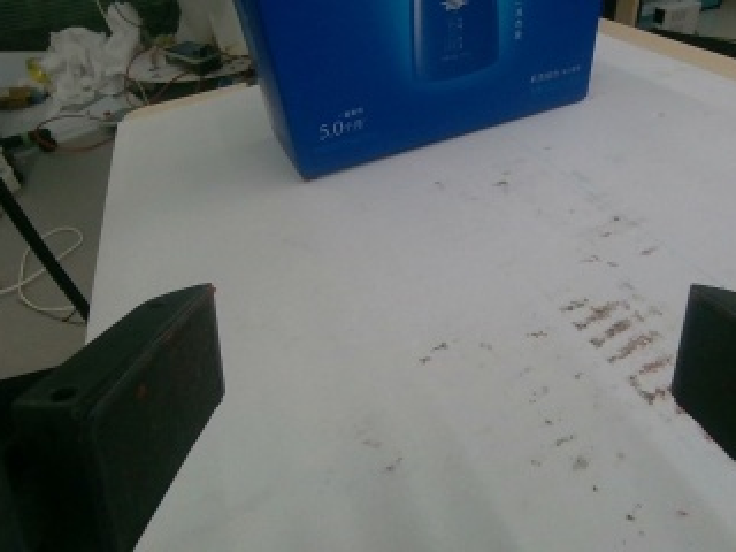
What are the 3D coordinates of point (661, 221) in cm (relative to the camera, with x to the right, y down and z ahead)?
(11.0, -2.0, 18.0)

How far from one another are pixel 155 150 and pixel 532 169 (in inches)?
9.45

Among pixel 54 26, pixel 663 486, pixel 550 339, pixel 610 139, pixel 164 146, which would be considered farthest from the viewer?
pixel 54 26

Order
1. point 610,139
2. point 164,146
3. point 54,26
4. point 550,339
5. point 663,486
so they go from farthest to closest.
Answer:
point 54,26 → point 164,146 → point 610,139 → point 550,339 → point 663,486

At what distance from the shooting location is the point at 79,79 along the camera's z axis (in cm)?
261.3

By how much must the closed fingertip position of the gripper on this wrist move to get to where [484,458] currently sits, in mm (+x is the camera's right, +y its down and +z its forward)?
(15, 42, 20)

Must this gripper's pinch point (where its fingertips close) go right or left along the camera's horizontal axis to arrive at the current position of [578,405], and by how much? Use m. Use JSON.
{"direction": "right", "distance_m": 0.043}

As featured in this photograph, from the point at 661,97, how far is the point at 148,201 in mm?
277

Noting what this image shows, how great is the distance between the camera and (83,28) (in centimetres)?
257.2

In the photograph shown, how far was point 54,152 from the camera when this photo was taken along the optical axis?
243.3 centimetres

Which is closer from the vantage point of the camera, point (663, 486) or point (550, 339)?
point (663, 486)

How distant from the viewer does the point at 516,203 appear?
0.208m

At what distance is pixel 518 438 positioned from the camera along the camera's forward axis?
5.25 inches

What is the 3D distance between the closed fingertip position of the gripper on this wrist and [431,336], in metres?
0.057

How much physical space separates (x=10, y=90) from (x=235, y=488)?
304.7 centimetres

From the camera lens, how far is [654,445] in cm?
12.3

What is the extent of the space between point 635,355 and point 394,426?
0.074 m

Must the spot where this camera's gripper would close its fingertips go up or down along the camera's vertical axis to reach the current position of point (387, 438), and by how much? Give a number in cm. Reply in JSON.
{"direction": "down", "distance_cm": 4.0}

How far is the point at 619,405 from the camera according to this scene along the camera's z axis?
13.3 cm

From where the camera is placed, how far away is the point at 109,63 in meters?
2.668

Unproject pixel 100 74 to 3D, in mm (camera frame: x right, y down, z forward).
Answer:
(-1378, -1040, 2659)

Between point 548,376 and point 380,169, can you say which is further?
point 380,169

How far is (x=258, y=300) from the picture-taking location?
0.201 metres

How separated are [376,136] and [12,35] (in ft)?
9.661

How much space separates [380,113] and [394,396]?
0.147 metres

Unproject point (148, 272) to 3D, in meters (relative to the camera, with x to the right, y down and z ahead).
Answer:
(-0.097, -0.002, 0.228)

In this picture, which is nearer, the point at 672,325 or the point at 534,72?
the point at 672,325
